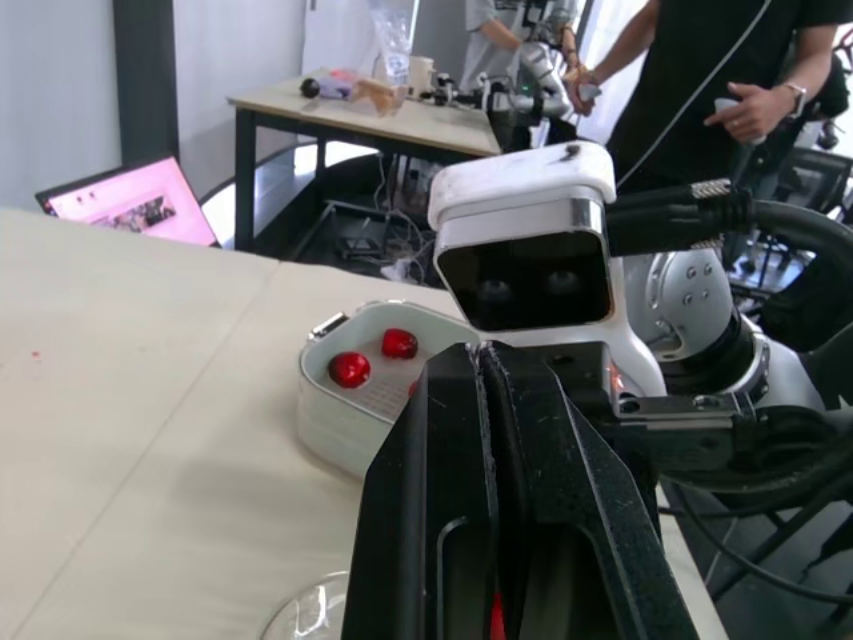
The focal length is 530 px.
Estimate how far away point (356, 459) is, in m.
0.352
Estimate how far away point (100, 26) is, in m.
1.102
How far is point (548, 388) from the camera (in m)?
0.074
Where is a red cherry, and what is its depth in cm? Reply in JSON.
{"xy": [348, 367], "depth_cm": 39.8}
